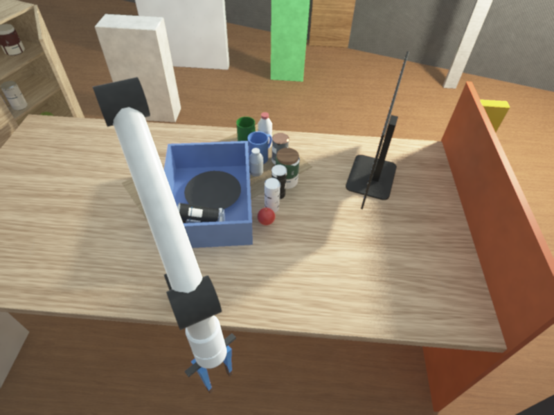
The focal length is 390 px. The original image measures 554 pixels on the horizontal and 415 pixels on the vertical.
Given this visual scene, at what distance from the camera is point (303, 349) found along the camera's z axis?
5.699 ft

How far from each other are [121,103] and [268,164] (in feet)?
3.373

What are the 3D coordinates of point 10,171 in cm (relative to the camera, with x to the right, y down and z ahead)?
(-103.9, -14.2, 152.3)

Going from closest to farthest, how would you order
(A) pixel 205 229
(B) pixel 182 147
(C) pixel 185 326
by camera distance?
(C) pixel 185 326 → (A) pixel 205 229 → (B) pixel 182 147

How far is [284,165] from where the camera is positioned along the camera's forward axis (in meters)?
1.400

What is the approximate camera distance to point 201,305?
56.9cm

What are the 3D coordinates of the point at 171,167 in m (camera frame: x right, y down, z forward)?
(-0.394, -0.149, 1.458)

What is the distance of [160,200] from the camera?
576mm

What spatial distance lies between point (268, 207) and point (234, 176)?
248 millimetres

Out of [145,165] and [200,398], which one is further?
[200,398]

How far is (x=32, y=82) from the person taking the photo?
2024 millimetres

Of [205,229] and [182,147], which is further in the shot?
[182,147]

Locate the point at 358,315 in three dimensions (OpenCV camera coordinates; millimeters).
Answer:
(242, 321, 1162)

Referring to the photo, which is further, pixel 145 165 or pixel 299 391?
pixel 299 391

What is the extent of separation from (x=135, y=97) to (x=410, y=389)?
1606mm

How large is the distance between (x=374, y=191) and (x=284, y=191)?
0.348 m

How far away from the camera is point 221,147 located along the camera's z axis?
148.9cm

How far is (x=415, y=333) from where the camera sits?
3.705 ft

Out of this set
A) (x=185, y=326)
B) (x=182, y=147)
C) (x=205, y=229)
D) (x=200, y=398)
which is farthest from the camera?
(x=200, y=398)

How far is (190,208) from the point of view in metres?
1.226

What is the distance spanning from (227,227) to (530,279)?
858 millimetres

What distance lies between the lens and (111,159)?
1580 millimetres

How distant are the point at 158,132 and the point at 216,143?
373 mm
